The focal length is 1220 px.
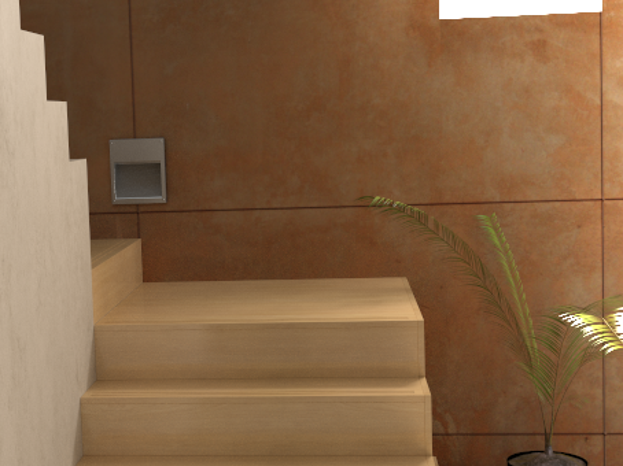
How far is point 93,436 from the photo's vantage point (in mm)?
3666

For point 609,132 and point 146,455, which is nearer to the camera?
point 146,455

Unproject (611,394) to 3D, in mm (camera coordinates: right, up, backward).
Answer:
(1154, -625, -4886)

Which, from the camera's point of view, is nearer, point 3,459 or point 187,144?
point 3,459

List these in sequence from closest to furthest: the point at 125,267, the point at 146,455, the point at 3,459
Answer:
1. the point at 3,459
2. the point at 146,455
3. the point at 125,267

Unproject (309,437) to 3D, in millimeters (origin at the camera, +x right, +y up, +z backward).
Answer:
(-8, -611, -3652)

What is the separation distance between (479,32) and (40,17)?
5.66 ft

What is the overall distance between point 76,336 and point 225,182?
4.49 feet

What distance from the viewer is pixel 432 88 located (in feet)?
15.7

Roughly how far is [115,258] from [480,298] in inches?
53.8

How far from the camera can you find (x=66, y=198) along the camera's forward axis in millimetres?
3537

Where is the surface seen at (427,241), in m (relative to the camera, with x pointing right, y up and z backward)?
(0.45, -0.03, -4.84)

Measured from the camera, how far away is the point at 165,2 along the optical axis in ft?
15.6

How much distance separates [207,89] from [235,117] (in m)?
0.15

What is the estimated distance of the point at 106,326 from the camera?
389 centimetres

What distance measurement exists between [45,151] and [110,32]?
5.25 feet

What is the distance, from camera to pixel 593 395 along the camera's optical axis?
4.89m

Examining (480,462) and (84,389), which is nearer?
(84,389)

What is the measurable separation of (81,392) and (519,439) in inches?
77.8

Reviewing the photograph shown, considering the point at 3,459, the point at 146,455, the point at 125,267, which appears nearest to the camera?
the point at 3,459

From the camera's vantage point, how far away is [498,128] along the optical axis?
4793mm

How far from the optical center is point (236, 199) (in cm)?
484

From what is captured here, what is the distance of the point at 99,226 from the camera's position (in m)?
4.86
